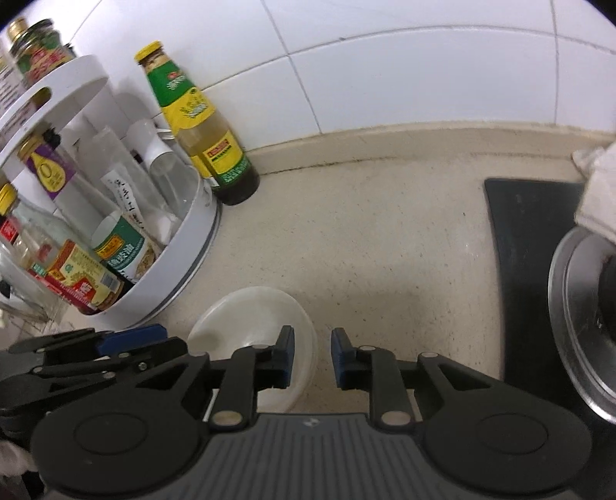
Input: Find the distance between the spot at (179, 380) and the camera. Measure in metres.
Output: ~0.069 m.
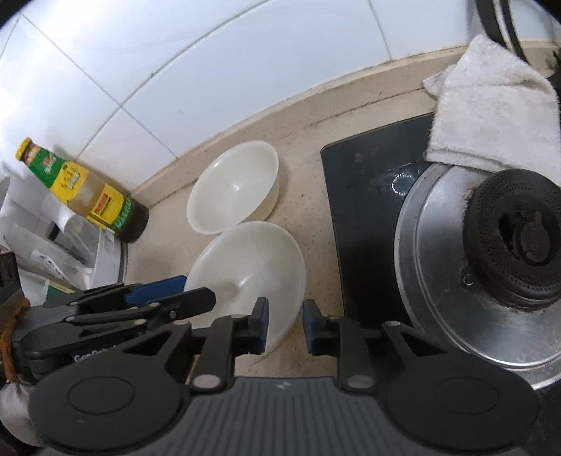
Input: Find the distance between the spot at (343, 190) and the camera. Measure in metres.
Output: ~0.233 m.
